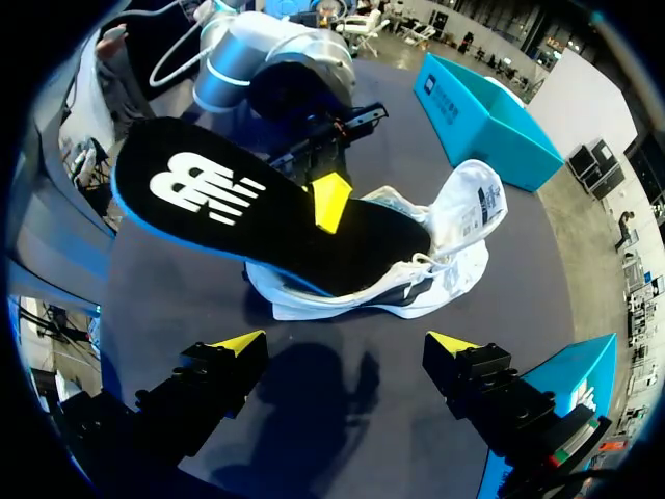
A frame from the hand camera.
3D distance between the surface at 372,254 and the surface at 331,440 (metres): 0.219
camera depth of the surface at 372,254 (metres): 0.182
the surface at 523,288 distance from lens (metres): 0.300
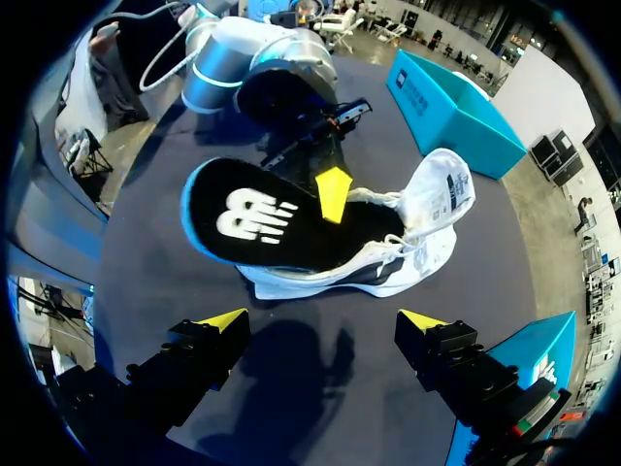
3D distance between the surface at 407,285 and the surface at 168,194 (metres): 0.393
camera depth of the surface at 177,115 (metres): 0.344
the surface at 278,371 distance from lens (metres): 0.204
